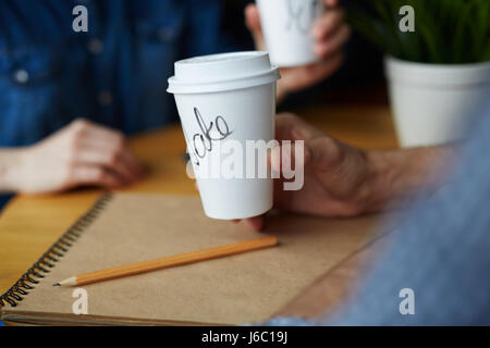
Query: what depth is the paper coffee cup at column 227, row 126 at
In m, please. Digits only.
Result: 0.62
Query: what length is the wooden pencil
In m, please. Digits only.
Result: 0.18
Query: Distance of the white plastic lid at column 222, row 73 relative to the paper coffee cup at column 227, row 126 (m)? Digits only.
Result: 0.04
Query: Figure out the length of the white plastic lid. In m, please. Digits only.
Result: 0.08
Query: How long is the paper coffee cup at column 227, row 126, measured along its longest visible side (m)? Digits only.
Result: 0.12
